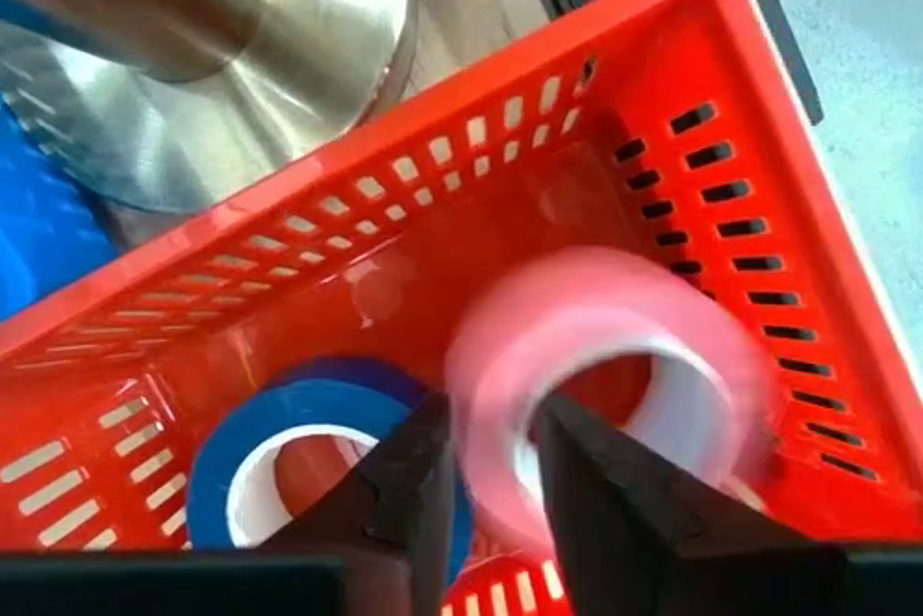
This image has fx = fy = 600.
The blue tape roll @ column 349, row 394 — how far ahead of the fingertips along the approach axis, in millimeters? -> Estimated 15 mm.
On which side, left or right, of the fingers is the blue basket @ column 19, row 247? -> For the blue basket @ column 19, row 247, it's left.
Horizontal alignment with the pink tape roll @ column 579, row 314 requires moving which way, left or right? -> I'd say right.
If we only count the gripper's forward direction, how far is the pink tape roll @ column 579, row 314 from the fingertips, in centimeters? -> 1.1 cm forward.
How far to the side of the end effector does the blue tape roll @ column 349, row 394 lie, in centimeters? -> Should be 3.0 cm left.
